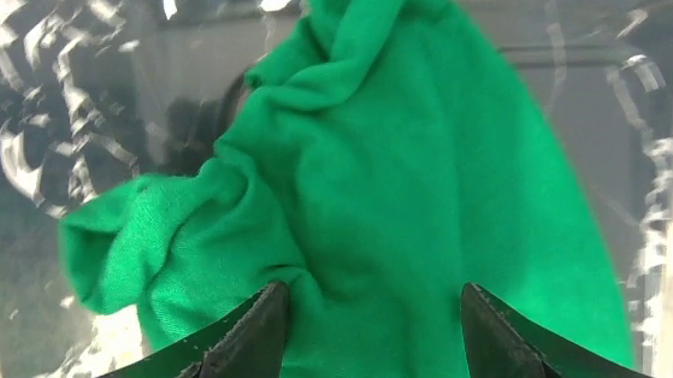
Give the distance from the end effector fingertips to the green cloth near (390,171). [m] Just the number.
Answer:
0.039
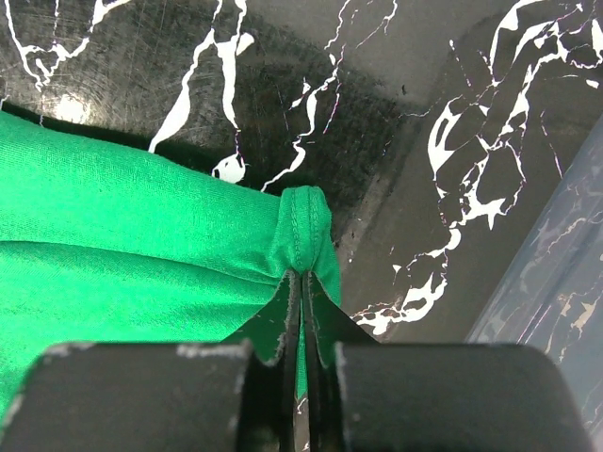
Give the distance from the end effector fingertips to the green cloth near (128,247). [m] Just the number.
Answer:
0.068
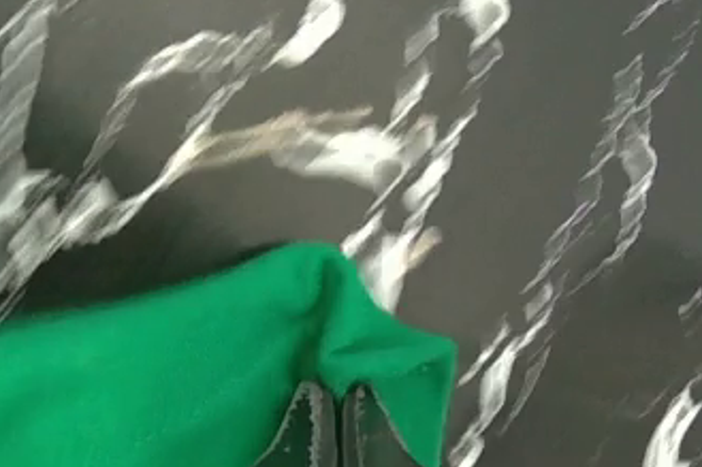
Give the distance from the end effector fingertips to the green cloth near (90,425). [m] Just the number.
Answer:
0.042
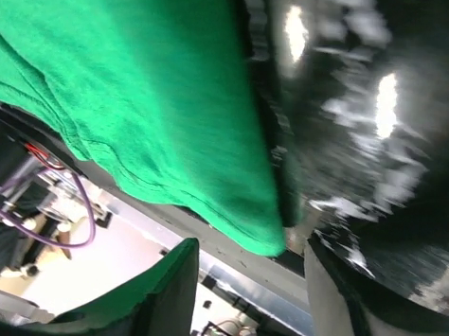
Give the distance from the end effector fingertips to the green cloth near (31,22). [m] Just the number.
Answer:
0.103
